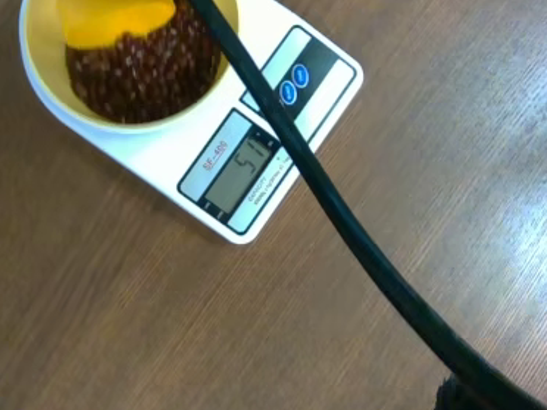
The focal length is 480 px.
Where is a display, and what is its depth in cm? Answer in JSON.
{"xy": [238, 175], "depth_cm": 32.0}
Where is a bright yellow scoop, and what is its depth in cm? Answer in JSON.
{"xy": [113, 3], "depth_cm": 25.8}
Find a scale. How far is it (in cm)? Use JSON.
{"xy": [212, 159], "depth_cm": 31.7}
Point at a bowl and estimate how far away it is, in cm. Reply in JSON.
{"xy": [38, 21], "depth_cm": 27.2}
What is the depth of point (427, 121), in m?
0.34
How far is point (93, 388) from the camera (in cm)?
32.2
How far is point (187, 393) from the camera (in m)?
0.32
